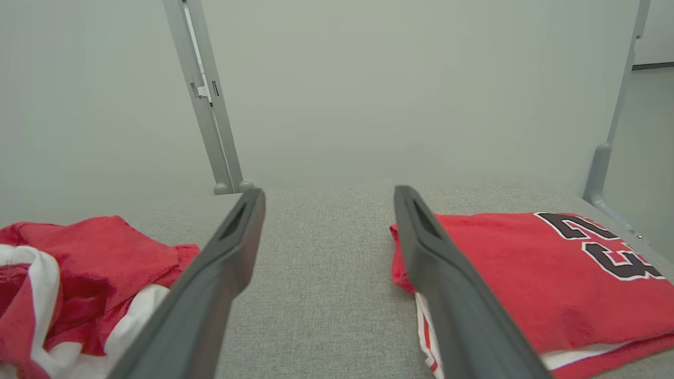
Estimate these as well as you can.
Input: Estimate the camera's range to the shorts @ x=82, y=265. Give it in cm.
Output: Around 23.4 cm.
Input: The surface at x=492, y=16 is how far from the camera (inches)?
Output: I'd estimate 27.3 in.
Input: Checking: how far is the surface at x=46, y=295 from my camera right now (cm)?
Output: It's about 18.5 cm away.
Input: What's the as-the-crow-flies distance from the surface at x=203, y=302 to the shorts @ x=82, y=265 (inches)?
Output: Just about 9.2 in.
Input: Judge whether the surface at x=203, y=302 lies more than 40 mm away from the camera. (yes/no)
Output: yes
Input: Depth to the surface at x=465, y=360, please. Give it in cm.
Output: Somewhere near 6.4 cm.
